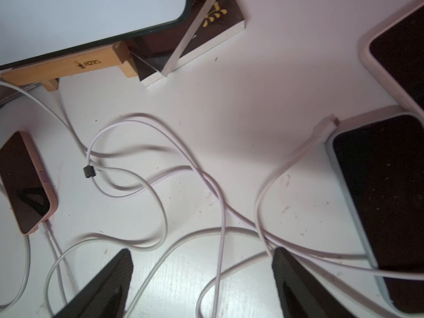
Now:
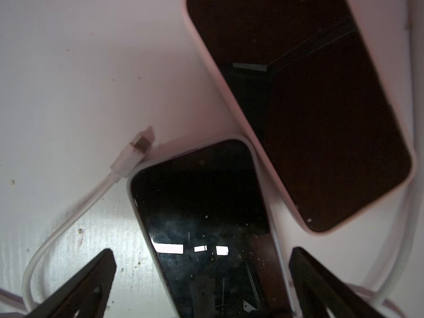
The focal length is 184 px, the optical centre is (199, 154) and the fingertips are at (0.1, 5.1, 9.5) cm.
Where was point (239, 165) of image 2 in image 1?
[410, 132]
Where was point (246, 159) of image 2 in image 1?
[417, 128]
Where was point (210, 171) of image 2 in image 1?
[388, 135]
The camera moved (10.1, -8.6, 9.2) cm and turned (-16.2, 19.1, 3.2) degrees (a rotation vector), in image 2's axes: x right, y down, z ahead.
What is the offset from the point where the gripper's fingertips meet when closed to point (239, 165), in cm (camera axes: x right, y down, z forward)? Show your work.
Same point in image 1: (410, 132)
Lens distortion: small
With the camera's turn undone = (410, 132) rotated by (16.2, -19.1, -3.2) degrees = (311, 80)
Disparity in y = 80 − 165 = -85 px
Pixels from centre = 80 − 154 = -74 px
Depth = (focal length × move down − pixels from centre × move ahead) ÷ disparity = (184 × (-8.6) − (-74) × 9.2) ÷ (-85) = (-1582.4 − (-680.8)) ÷ (-85) = -901.6 ÷ (-85) = 10.6 cm
Right of the camera = (x − centre x) × depth ÷ focal length = (239 − 199) × 10.6 ÷ 184 = 2.3 cm
Down from the camera = (y − centre y) × depth ÷ focal length = (165 − 154) × 10.6 ÷ 184 = 0.6 cm
From the fingertips = (right, down, depth) − fingertips = (2.3, 0.6, 10.6) − (0.1, 5.1, 9.5) = (2.2, -4.5, 1.1) cm
Is that point where the fingertips would close? no
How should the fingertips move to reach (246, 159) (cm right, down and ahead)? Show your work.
Same point in image 1: (417, 128)
Lens distortion: small
With the camera's turn undone = (417, 128) rotated by (16.2, -19.1, -3.2) degrees = (316, 77)
Disparity in y = 77 − 159 = -82 px
Pixels from centre = 77 − 154 = -77 px
Depth = (focal length × move down − pixels from centre × move ahead) ÷ disparity = (184 × (-8.6) − (-77) × 9.2) ÷ (-82) = (-1582.4 − (-708.4)) ÷ (-82) = -874 ÷ (-82) = 10.7 cm
Right of the camera = (x − centre x) × depth ÷ focal length = (246 − 199) × 10.7 ÷ 184 = 2.7 cm
Down from the camera = (y − centre y) × depth ÷ focal length = (159 − 154) × 10.7 ÷ 184 = 0.3 cm
From the fingertips = (right, down, depth) − fingertips = (2.7, 0.3, 10.7) − (0.1, 5.1, 9.5) = (2.6, -4.8, 1.2) cm
Is that point where the fingertips would close? no
